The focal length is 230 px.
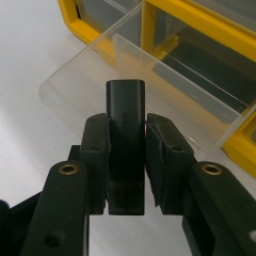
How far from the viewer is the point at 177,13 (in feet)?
0.561

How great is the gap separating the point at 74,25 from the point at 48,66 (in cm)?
6.4

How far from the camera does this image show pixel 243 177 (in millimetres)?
231

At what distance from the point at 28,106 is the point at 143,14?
0.555 ft

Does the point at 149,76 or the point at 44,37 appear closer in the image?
the point at 149,76

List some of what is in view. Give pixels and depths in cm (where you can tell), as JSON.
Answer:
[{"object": "drawer", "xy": [96, 84]}, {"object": "small black block", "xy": [126, 114], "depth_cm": 9.1}]

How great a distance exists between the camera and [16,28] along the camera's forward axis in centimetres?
33.5

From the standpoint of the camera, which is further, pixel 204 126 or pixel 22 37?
pixel 22 37

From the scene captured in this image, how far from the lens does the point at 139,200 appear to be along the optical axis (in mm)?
92

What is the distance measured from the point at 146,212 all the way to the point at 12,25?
0.328 m

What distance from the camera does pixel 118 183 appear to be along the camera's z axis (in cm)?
9.1

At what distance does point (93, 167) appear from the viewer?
72 mm

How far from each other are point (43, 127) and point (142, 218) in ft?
0.478

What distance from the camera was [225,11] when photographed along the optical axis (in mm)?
151

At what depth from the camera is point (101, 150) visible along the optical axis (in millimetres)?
70

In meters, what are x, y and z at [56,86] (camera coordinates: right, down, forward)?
(-0.052, -0.030, 0.168)

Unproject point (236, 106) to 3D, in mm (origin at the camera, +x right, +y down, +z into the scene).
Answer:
(105, -21, 236)
